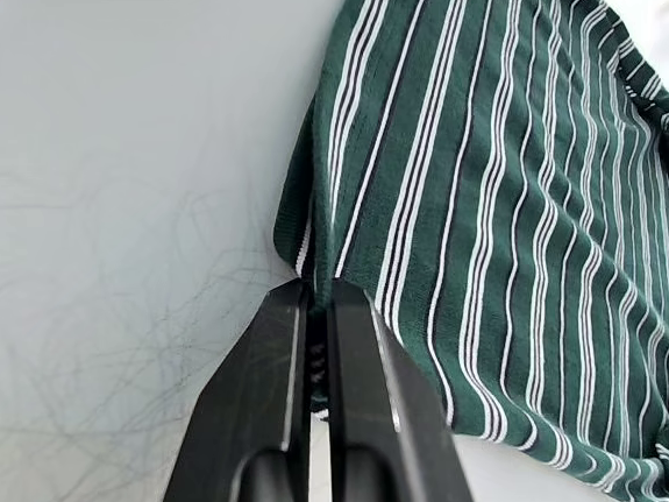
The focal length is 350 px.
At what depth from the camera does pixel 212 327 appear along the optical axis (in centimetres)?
9.7

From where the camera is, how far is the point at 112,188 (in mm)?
95

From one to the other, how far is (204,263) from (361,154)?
6.8cm

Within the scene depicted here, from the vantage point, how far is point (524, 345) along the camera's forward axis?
161mm

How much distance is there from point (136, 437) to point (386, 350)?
0.221ft

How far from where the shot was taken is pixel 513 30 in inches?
8.51

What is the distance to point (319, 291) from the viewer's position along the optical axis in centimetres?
8.4

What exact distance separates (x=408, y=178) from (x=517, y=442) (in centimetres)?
11.4

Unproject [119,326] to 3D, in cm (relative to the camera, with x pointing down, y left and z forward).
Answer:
(1.9, 5.5, 8.8)

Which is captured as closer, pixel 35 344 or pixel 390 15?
pixel 35 344

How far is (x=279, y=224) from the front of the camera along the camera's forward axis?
11.1 centimetres

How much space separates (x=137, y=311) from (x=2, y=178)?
4.5cm

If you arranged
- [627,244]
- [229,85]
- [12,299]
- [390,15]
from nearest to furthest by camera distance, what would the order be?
1. [12,299]
2. [229,85]
3. [390,15]
4. [627,244]

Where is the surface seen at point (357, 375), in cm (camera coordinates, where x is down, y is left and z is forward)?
(2.2, -0.4, 6.1)

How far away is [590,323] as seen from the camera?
0.193 metres

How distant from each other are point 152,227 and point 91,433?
5.3cm

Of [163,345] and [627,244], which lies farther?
[627,244]

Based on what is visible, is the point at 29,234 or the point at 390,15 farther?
the point at 390,15

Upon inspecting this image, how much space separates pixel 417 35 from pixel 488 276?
11.2cm

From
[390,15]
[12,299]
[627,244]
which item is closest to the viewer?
[12,299]

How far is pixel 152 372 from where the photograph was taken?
0.088 meters

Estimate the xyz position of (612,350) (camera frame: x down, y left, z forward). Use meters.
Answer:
(0.056, -0.156, 0.201)

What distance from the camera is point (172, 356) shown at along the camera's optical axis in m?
0.091
